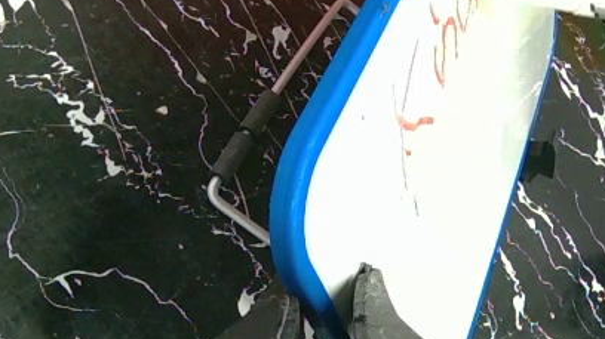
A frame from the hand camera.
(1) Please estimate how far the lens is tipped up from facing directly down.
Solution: Roughly 35 degrees
